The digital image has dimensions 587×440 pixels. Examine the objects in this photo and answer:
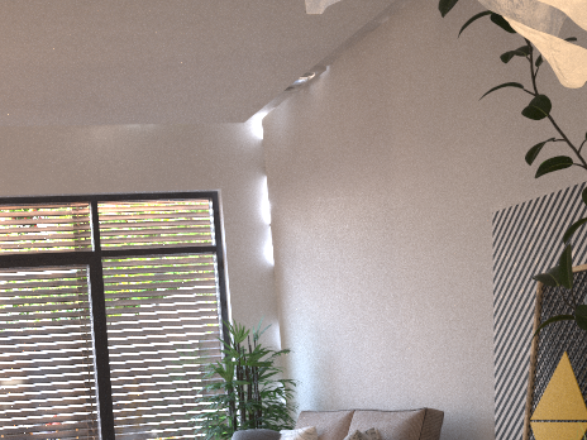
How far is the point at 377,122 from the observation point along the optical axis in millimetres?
8075

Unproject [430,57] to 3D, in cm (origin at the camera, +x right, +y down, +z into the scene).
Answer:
(86, -102, 734)

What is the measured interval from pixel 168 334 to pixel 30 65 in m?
3.13

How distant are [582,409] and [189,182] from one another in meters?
5.17

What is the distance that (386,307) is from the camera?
800 cm

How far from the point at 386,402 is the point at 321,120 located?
2.34 m

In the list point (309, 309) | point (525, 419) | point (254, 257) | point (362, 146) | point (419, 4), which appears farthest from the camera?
point (254, 257)

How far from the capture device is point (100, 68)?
309 inches

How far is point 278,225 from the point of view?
9.97 meters

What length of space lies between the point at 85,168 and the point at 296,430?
311 centimetres

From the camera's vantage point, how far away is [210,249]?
33.0 ft

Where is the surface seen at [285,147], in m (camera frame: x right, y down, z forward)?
(-0.08, -0.62, 9.77)

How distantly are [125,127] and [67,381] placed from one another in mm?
2285

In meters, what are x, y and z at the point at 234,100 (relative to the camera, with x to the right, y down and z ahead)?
(-0.48, -0.95, 9.09)

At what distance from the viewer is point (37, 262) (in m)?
9.46

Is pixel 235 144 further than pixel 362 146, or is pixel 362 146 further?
pixel 235 144

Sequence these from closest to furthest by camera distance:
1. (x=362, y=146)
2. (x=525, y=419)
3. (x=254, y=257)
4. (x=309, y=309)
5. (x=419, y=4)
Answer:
(x=525, y=419)
(x=419, y=4)
(x=362, y=146)
(x=309, y=309)
(x=254, y=257)

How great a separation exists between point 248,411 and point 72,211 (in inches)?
92.8

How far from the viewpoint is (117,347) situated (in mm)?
9660

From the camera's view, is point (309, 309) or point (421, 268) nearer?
point (421, 268)

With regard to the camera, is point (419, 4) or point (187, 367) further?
point (187, 367)

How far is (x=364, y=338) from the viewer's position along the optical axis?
835 cm

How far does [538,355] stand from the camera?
236 inches
